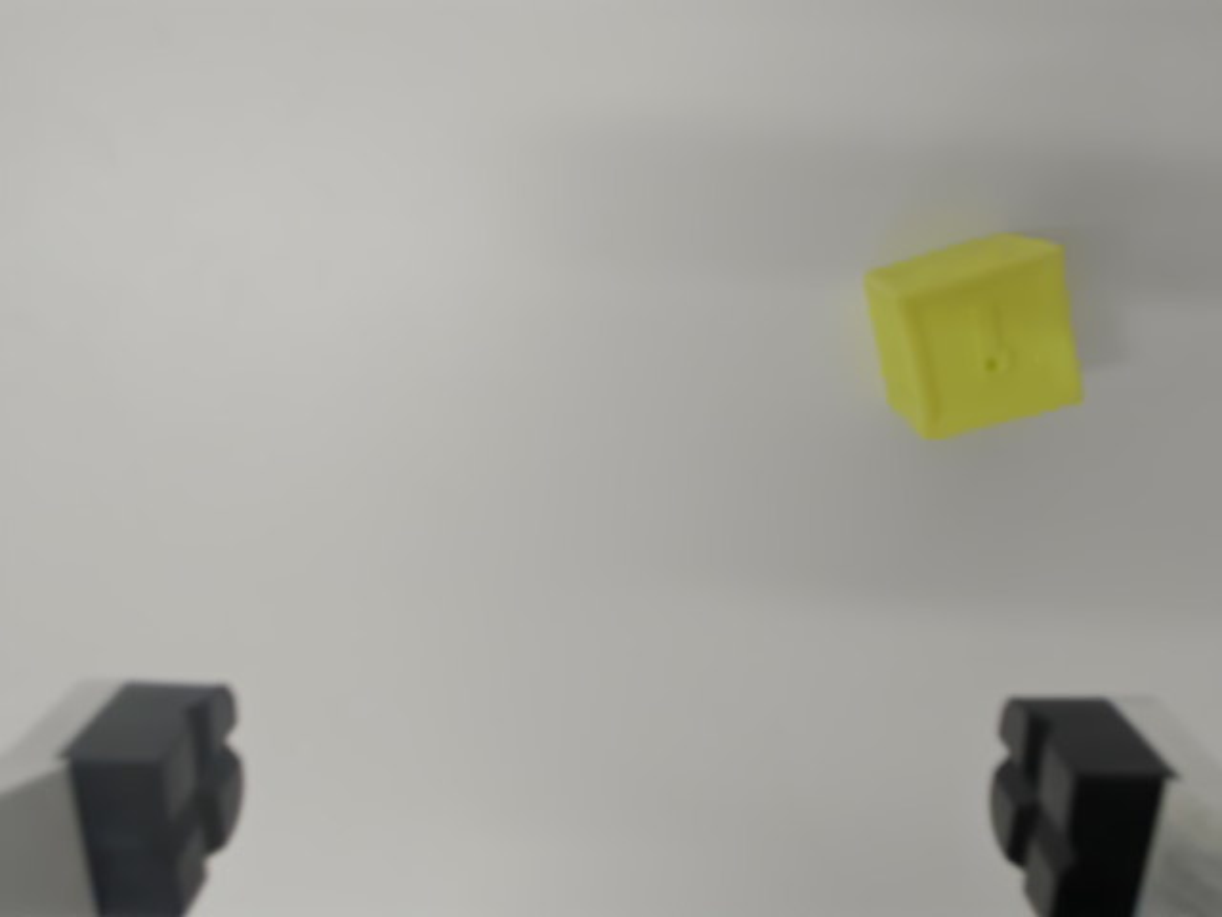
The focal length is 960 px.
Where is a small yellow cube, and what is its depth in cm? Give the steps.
Location: (974, 335)
Edge pixels: (959, 245), (995, 422)
Apparent size = sqrt((995 - 959)^2 + (422 - 245)^2) = 181 px
Real size ≈ 6.7 cm
Depth = focal length * real size / apparent size = 960 * 6.7 / 181 = 35.5 cm
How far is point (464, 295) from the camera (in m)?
0.373
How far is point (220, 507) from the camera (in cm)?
40.1
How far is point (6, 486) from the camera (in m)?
0.399
